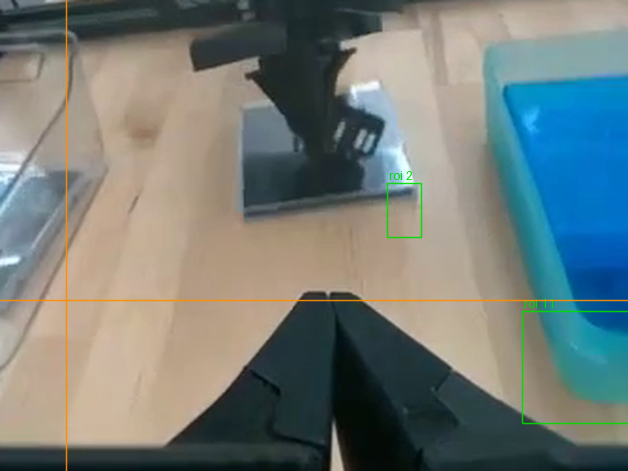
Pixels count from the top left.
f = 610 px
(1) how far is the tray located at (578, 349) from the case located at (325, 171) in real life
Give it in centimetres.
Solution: 22.4
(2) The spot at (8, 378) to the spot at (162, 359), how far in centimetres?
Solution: 9.5
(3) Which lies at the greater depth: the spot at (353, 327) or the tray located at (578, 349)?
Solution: tray located at (578, 349)
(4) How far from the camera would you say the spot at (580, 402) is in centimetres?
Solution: 31.0
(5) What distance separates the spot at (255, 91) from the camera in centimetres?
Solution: 55.3
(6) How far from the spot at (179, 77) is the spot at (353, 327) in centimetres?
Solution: 54.5
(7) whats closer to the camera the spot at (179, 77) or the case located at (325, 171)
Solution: case located at (325, 171)
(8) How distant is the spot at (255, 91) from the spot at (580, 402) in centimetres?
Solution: 37.5
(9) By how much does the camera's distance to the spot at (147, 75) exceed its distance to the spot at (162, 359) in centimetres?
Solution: 24.6
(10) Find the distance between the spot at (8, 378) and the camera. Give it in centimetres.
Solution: 35.1
